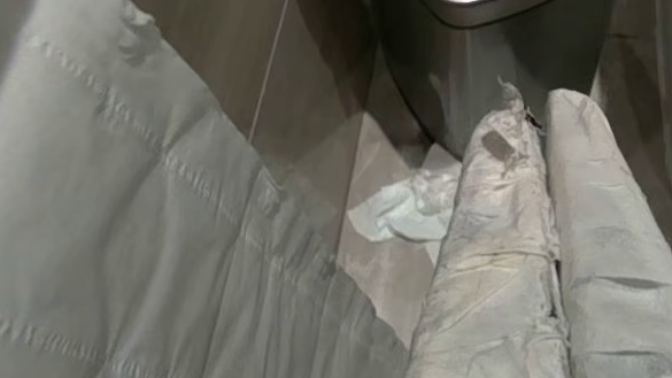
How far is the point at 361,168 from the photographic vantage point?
33.13 inches

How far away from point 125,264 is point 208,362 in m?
0.07

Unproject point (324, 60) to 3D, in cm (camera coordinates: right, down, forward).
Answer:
(-0.9, -11.9, 70.4)

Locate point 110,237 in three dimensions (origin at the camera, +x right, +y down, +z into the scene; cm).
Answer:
(-5.3, 1.1, 19.3)

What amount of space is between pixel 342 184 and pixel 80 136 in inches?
24.85

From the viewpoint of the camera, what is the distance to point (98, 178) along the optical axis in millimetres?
186

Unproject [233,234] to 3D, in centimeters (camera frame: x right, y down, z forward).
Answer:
(-3.3, 1.5, 26.3)

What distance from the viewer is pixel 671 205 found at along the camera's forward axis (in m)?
0.76

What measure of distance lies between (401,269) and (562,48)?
0.953 ft

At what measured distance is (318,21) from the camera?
0.68 m

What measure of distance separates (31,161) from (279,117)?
0.45 meters

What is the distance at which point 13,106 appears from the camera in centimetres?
16.1

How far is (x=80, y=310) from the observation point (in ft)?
0.61

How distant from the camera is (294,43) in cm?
62.0

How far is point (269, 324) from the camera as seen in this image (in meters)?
0.31

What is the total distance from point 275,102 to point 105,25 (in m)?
0.41

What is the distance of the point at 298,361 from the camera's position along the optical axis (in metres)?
0.34
